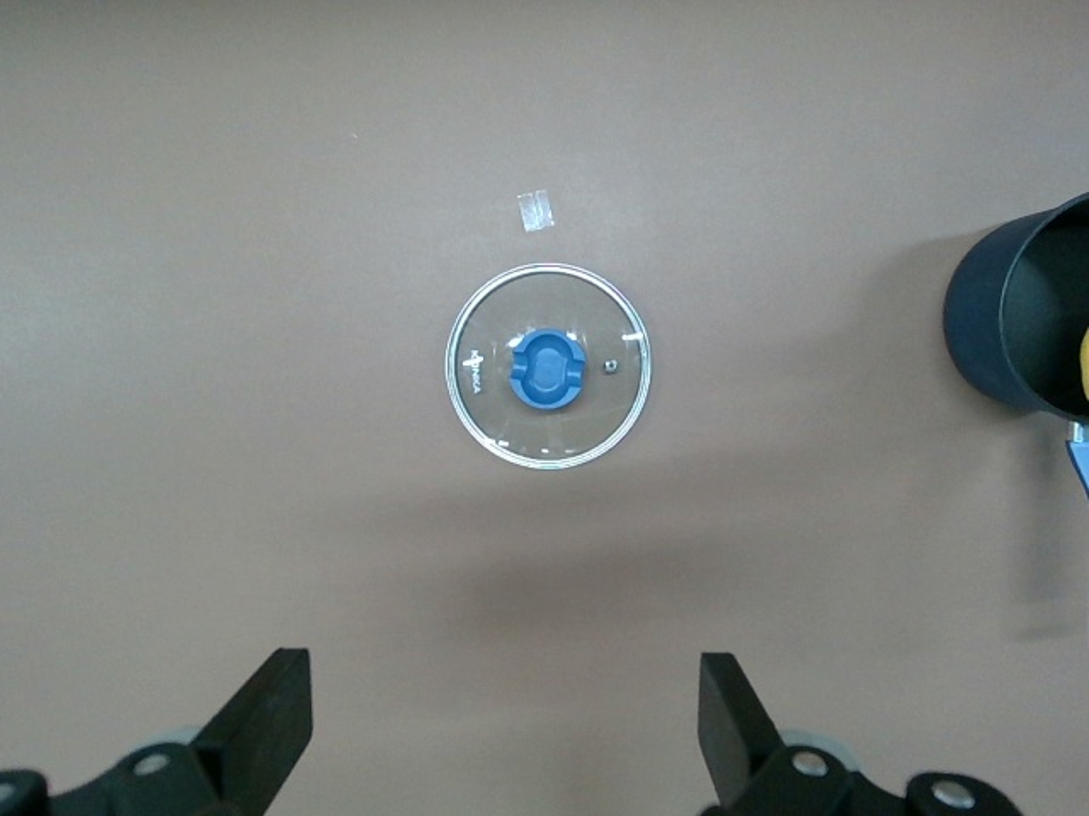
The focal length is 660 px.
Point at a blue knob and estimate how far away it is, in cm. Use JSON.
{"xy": [550, 361], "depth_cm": 50.6}
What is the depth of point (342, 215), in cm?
54.5
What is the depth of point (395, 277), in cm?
55.0
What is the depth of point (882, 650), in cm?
57.2
